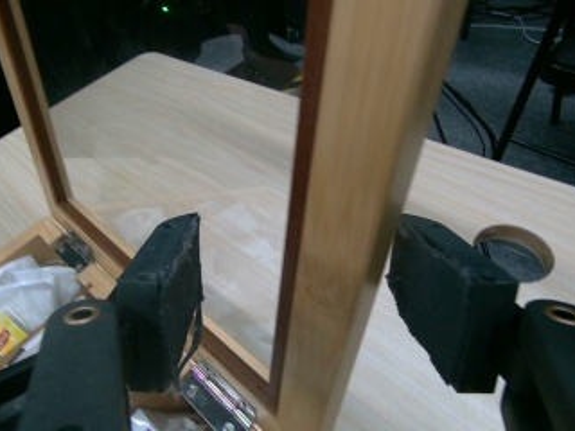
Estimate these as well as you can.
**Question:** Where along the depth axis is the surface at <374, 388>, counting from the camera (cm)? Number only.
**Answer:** 23.6

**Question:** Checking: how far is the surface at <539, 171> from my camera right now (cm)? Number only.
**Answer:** 114.5

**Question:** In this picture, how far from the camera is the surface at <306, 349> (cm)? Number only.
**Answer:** 11.5

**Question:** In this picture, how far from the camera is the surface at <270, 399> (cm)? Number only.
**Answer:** 14.6

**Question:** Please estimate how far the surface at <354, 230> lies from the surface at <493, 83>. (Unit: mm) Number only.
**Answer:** 1644

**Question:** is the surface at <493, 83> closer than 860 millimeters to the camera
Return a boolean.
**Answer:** False

